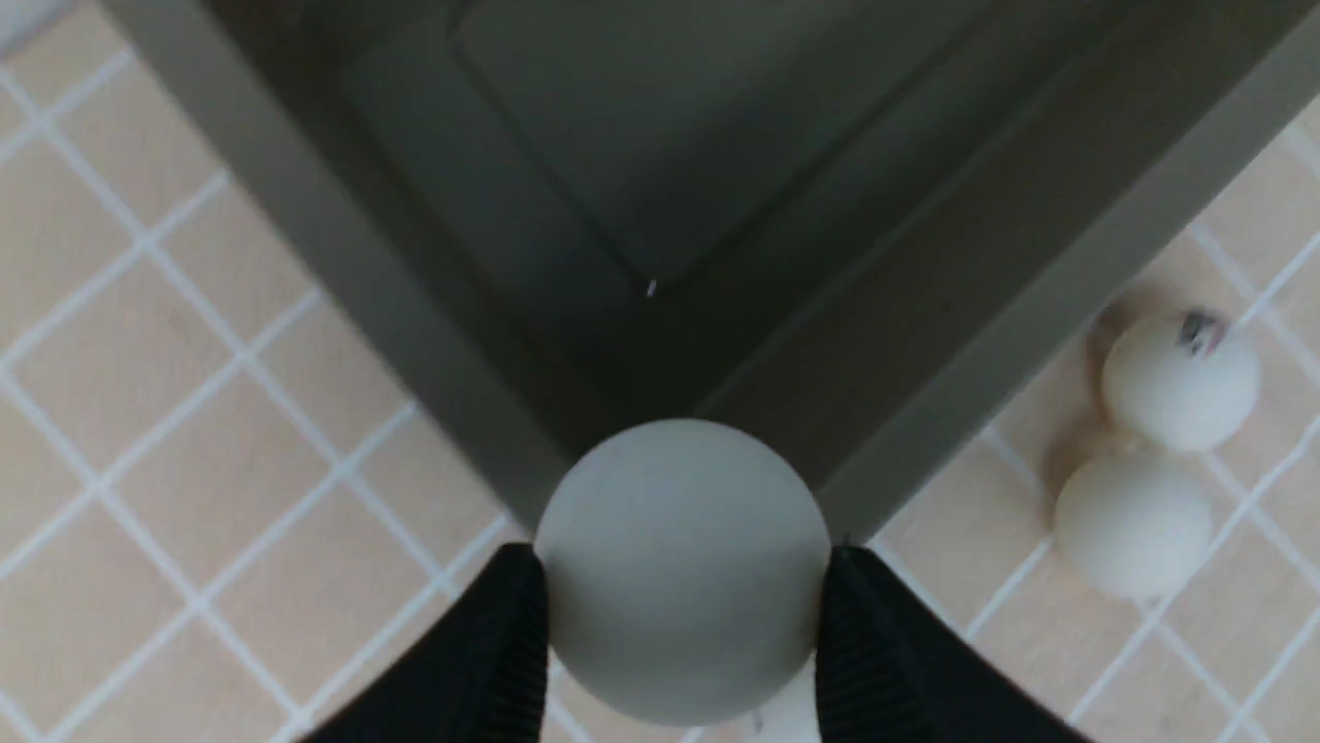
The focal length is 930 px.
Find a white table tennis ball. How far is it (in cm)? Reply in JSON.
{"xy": [1180, 380], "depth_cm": 25.7}
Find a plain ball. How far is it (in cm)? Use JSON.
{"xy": [681, 532], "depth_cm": 11.0}
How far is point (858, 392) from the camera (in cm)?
20.9
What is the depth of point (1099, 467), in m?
0.261
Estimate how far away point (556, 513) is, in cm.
11.5
